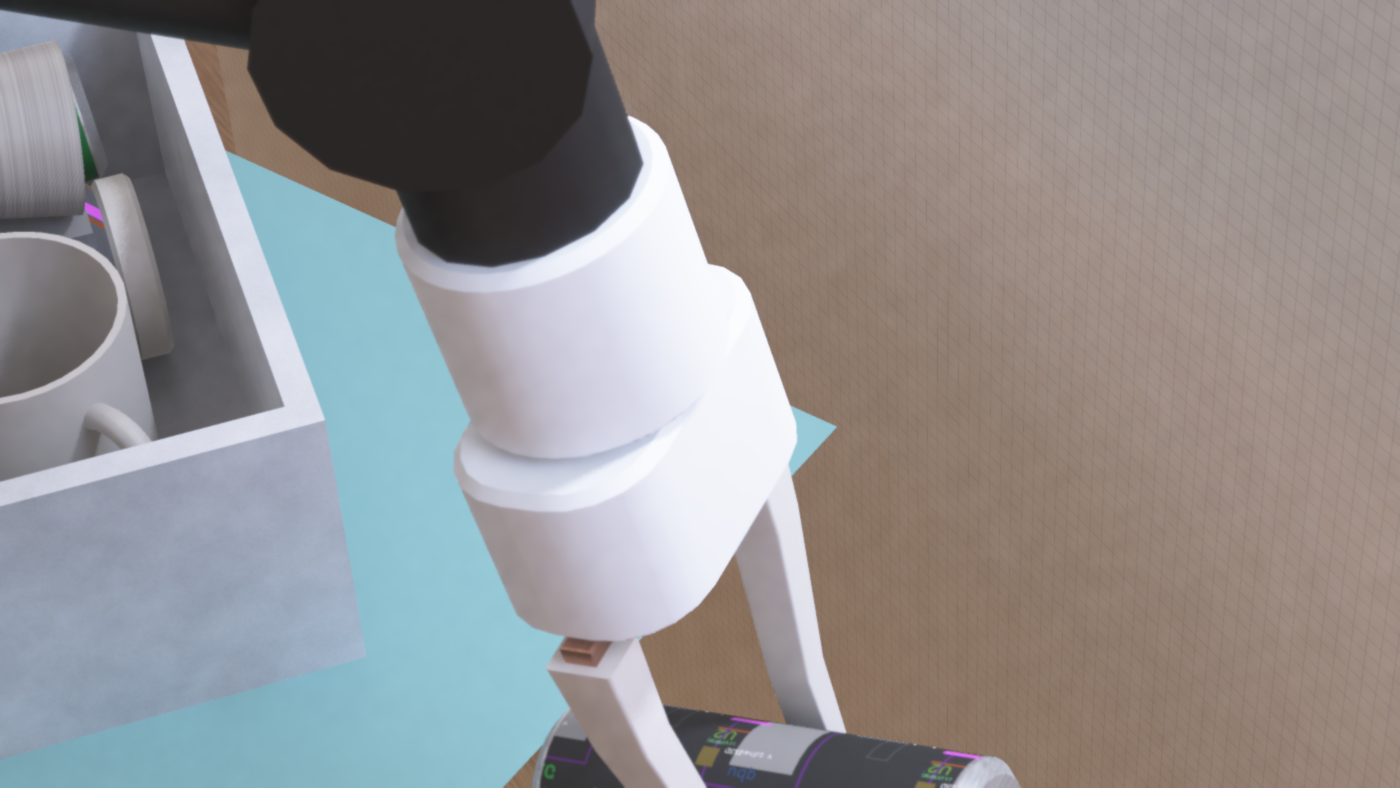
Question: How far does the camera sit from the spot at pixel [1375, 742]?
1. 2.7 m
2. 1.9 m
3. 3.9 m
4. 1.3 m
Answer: 4. 1.3 m

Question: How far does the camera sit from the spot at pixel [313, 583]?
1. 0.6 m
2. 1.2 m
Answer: 2. 1.2 m

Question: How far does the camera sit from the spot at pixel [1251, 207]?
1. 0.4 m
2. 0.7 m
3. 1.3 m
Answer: 3. 1.3 m

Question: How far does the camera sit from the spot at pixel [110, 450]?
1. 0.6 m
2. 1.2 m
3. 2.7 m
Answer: 2. 1.2 m

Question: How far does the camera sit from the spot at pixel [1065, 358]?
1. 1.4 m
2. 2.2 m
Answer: 1. 1.4 m

